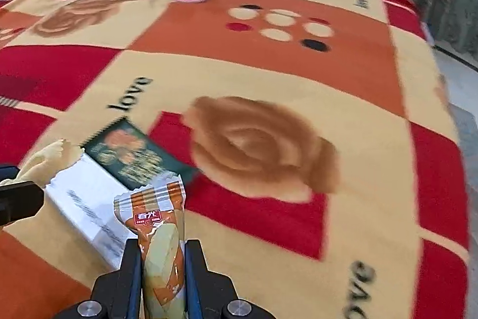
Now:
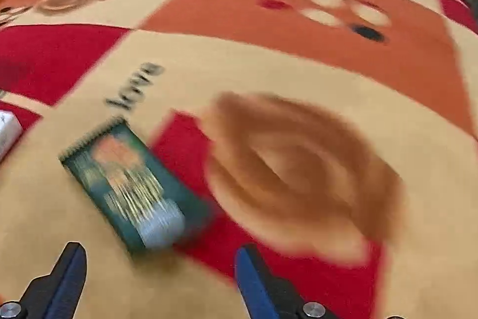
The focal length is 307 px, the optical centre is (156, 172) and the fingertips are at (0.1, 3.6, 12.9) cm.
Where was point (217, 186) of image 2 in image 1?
[199, 159]
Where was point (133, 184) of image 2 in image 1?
[139, 160]
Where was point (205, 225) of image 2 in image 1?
[194, 184]
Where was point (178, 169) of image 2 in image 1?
[170, 149]
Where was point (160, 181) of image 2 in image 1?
[159, 158]
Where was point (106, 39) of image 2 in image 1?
[102, 57]
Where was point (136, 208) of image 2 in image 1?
[143, 176]
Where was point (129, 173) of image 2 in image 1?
[135, 153]
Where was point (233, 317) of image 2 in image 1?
[221, 245]
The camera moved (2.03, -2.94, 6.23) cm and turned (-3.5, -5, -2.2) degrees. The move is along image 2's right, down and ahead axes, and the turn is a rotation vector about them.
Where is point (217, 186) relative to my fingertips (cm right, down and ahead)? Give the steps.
Same point in image 1: (199, 159)
Lens distortion: small
Corrected for the turn = (199, 159) rotated by (3.5, 5, 2.2) degrees = (228, 142)
Disparity in y = 142 - 186 = -44 px
Pixels from centre = 142 - 172 = -30 px
Depth = (focal length * move down - pixels from centre * move ahead) / disparity = (307 * (-2.94) - (-30) * 6.23) / (-44) = (-902.58 - (-186.9)) / (-44) = -715.68 / (-44) = 16.3 cm
Right of the camera = (x - centre x) * depth / focal length = (217 - 156) * 16.3 / 307 = 3.2 cm
Down from the camera = (y - centre y) * depth / focal length = (186 - 172) * 16.3 / 307 = 0.7 cm
Offset = (right, down, depth) - fingertips = (3.2, 0.7, 16.3) - (0.1, 3.6, 12.9) = (3.1, -2.9, 3.4) cm
Between the fingers? no
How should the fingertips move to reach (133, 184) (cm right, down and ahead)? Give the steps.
Same point in image 1: (139, 160)
Lens distortion: small
Corrected for the turn = (139, 160) rotated by (3.5, 5, 2.2) degrees = (167, 141)
Disparity in y = 141 - 184 = -43 px
Pixels from centre = 141 - 172 = -31 px
Depth = (focal length * move down - pixels from centre * move ahead) / disparity = (307 * (-2.94) - (-31) * 6.23) / (-43) = (-902.58 - (-193.13)) / (-43) = -709.45 / (-43) = 16.5 cm
Right of the camera = (x - centre x) * depth / focal length = (133 - 156) * 16.5 / 307 = -1.2 cm
Down from the camera = (y - centre y) * depth / focal length = (184 - 172) * 16.5 / 307 = 0.6 cm
Offset = (right, down, depth) - fingertips = (-1.2, 0.6, 16.5) - (0.1, 3.6, 12.9) = (-1.3, -3.0, 3.6) cm
Between the fingers? no
